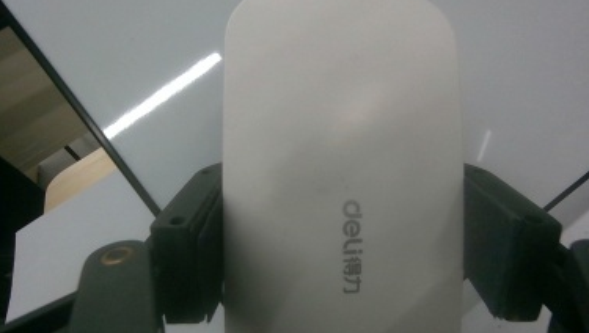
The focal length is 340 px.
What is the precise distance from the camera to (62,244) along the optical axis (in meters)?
0.303

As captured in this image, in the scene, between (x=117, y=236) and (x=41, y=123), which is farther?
(x=41, y=123)

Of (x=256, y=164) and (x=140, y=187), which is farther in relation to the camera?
(x=140, y=187)

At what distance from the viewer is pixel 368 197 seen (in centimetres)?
8.0

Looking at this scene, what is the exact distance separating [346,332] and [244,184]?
4.2 centimetres

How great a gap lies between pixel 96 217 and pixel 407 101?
31.1 cm

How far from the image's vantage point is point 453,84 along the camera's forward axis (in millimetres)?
82

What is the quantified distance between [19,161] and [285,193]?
163.3cm

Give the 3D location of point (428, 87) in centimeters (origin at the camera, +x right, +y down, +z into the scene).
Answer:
(3.2, -1.9, 8.1)

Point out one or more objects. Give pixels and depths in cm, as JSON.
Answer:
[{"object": "white rounded eraser", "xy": [343, 170], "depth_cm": 8.0}]

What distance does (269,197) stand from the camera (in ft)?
0.263

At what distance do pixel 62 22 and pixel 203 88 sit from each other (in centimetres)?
5.6

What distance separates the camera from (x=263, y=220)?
80 mm

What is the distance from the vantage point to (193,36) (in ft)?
0.442

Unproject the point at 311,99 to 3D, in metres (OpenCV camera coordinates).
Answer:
(0.004, -0.016, 0.081)

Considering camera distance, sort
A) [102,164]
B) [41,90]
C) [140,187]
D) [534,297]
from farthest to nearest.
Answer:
[41,90] → [102,164] → [140,187] → [534,297]

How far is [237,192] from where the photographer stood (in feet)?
0.266

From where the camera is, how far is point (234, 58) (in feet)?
0.268
